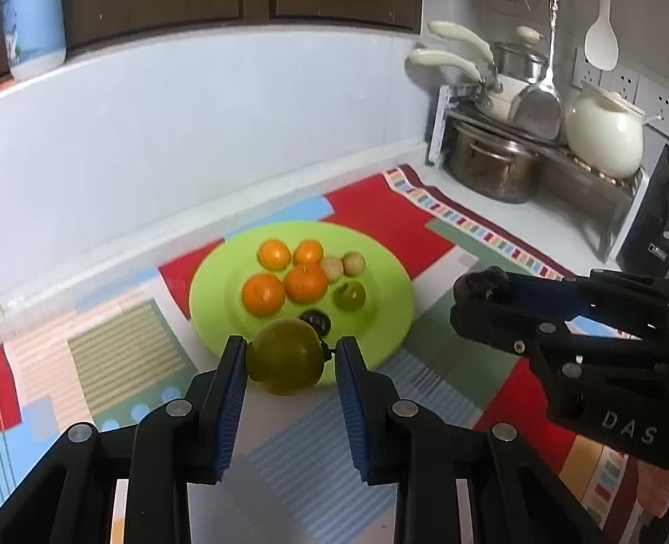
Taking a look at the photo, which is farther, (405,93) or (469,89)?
(469,89)

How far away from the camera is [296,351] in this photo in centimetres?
10.7

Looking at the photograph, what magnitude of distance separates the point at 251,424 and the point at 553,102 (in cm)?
59.7

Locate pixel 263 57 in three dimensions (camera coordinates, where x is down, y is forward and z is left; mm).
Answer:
(-228, 299, 70)

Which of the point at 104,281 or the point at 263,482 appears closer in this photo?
the point at 263,482

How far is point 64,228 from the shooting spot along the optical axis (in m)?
0.243

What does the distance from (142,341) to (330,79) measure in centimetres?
37.3

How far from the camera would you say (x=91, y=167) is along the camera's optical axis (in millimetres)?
237

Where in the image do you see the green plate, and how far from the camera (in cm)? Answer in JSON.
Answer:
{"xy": [383, 327], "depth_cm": 30.0}

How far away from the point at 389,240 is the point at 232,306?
21.4 cm

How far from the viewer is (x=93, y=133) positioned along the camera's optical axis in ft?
0.726

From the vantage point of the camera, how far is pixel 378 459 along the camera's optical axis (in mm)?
69

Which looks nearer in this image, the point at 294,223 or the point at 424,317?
the point at 424,317

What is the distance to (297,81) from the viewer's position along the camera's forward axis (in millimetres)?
348

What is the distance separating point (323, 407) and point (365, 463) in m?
0.191

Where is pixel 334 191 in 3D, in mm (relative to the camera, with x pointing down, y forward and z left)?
(-114, 469, -2)

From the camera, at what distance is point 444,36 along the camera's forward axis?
0.395 metres

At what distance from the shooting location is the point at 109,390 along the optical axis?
0.229 meters

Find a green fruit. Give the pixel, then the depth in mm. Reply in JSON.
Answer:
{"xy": [286, 364], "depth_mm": 105}
